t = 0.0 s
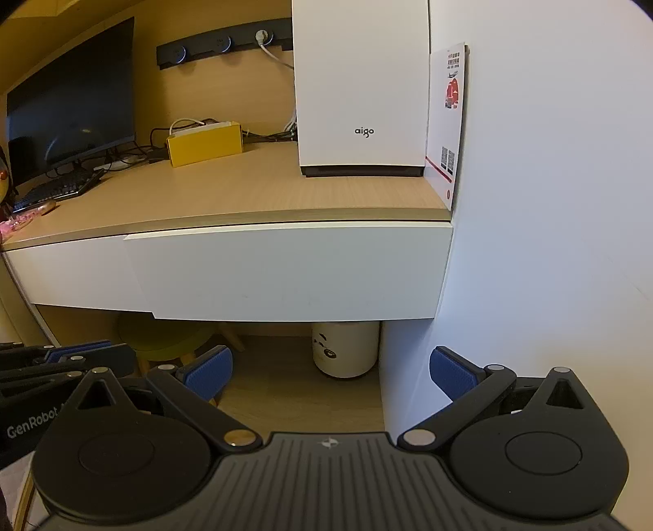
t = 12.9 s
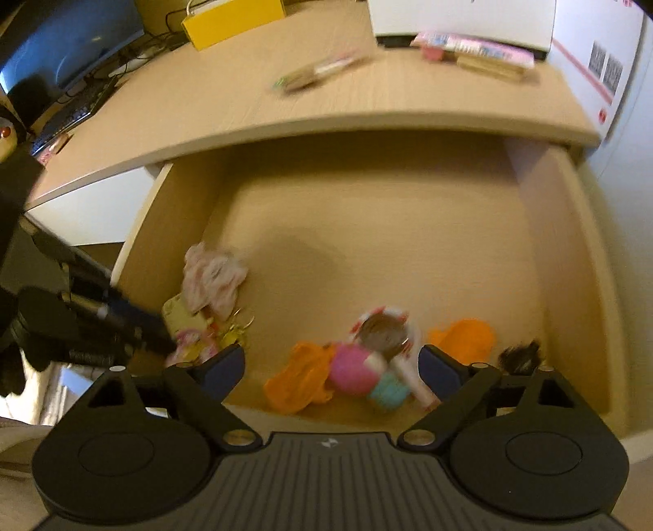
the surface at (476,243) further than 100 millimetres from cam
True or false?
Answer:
true
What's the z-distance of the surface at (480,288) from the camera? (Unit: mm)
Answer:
about 236 millimetres
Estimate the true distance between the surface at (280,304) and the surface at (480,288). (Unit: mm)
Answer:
about 174 millimetres
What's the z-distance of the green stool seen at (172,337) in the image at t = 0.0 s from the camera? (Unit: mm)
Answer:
about 864 millimetres
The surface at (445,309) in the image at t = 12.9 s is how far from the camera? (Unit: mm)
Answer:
about 236 millimetres
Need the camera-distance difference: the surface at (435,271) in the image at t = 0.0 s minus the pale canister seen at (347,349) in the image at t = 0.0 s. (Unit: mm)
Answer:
about -612 millimetres
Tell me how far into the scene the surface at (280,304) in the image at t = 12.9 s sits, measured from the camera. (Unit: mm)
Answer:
about 270 millimetres
